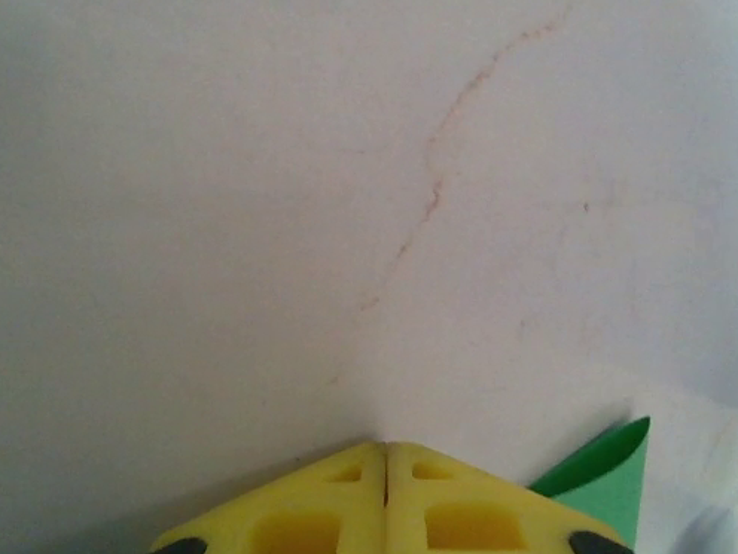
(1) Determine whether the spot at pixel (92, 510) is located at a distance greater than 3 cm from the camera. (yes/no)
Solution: yes
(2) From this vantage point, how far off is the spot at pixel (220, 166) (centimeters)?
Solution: Somewhere near 6.8 cm.
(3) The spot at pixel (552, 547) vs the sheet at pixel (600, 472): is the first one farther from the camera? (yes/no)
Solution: no
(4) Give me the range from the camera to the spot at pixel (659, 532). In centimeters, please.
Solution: Roughly 18.0 cm from the viewpoint.
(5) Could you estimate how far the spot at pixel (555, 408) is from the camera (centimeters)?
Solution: Around 12.6 cm.
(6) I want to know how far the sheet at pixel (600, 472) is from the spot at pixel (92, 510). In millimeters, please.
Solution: Just about 110 mm.
